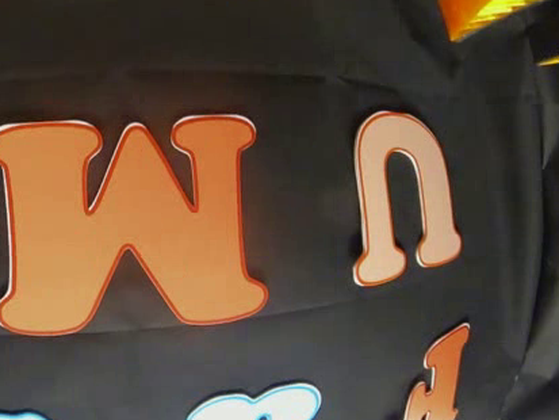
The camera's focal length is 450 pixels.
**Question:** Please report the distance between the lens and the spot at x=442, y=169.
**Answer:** around 0.780 m

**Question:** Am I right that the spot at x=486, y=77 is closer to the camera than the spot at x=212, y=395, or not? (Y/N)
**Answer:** N

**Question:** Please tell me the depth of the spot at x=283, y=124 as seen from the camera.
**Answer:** around 0.631 m

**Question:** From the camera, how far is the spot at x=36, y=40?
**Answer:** around 0.491 m

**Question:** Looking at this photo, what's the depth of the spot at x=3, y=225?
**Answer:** around 0.459 m

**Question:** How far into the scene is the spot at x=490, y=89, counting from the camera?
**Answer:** around 0.840 m

